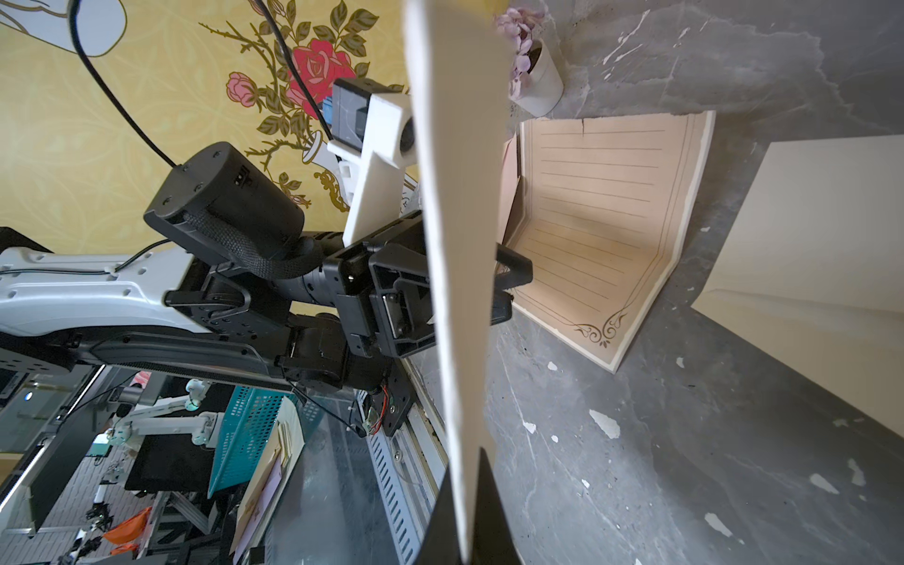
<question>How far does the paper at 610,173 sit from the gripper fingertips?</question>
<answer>That's about 26.6 cm.</answer>
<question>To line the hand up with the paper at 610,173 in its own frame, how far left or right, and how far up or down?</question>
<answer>The gripper should go 12.8 cm right and 4.5 cm up.</answer>
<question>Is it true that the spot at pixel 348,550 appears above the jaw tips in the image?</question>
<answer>No.</answer>
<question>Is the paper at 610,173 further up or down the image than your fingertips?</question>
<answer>The paper at 610,173 is further up in the image.</answer>
